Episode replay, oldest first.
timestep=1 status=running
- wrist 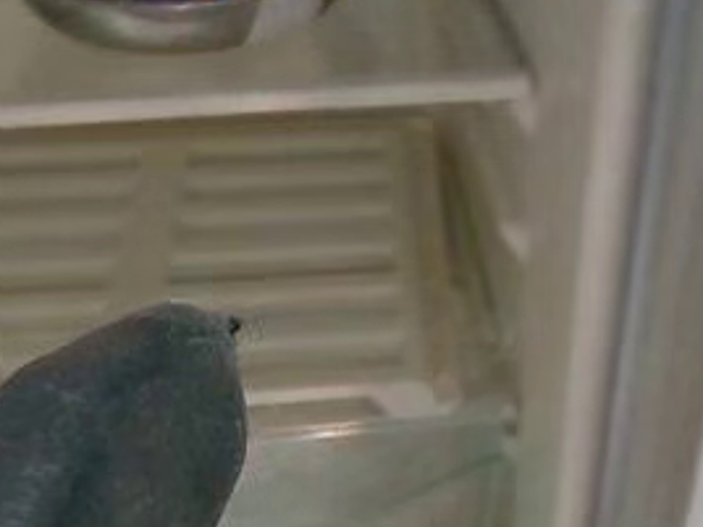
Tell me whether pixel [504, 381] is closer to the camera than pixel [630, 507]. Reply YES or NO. NO
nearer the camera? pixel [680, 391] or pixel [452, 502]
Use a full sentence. Between pixel [680, 391] and pixel [452, 502], the one more in the foreground is pixel [680, 391].
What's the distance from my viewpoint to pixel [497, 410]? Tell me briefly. In camera coordinates, pixel [497, 410] has a depth of 20.0 in.
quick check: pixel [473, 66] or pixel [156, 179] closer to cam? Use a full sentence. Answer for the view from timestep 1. Of pixel [473, 66] and pixel [156, 179], nearest the camera position is pixel [473, 66].
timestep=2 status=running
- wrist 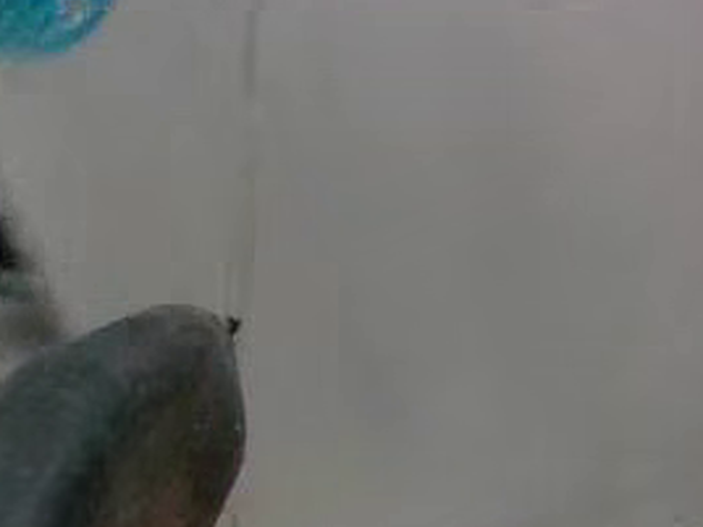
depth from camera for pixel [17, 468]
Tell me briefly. The distance between the lens and pixel [17, 468] is 2.8 in.
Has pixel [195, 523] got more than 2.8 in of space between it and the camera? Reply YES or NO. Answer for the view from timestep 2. YES
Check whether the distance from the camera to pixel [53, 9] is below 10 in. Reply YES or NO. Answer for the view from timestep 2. NO
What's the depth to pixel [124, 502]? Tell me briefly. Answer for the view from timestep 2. In camera coordinates, pixel [124, 502] has a depth of 3.0 in.
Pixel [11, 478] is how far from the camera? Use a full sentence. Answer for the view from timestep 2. The distance between the camera and pixel [11, 478] comes out to 2.8 in.
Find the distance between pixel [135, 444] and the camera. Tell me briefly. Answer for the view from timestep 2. Along the camera's viewing axis, pixel [135, 444] is 3.1 in out.
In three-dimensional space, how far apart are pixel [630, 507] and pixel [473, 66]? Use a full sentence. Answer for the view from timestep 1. The direct distance between pixel [630, 507] and pixel [473, 66] works out to 7.2 in.
